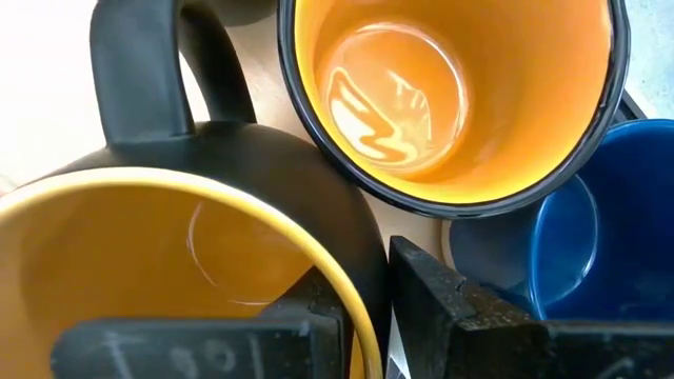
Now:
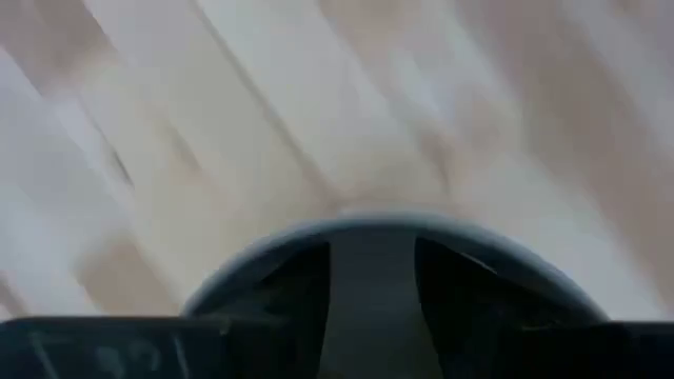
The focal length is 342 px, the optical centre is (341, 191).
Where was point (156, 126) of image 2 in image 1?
out of view
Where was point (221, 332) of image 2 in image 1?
on the gripper
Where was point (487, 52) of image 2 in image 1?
out of view
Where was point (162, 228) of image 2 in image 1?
out of view
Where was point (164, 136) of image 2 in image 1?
out of view
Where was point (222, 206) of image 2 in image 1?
out of view
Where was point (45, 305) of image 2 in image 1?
out of view
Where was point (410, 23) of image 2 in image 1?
out of view
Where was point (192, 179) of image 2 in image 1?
out of view
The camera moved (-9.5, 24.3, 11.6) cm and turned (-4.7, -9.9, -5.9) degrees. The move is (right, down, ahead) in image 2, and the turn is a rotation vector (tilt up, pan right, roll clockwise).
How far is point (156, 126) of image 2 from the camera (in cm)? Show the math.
Same point in image 1: out of view, so can't triangulate
Depth ≈ 16.7 cm
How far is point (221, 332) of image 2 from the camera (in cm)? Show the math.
Same point in image 1: it moves with the camera, so can't triangulate
Depth ≈ 3.4 cm
